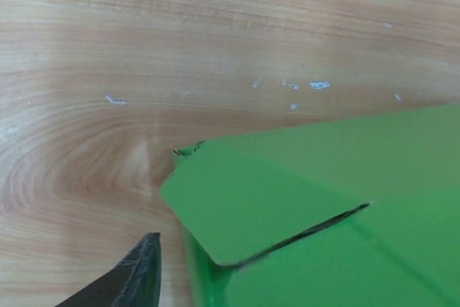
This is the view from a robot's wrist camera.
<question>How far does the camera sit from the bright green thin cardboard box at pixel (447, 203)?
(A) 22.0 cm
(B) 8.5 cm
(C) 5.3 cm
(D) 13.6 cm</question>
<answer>B</answer>
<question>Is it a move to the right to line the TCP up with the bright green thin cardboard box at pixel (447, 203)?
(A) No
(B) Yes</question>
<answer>B</answer>
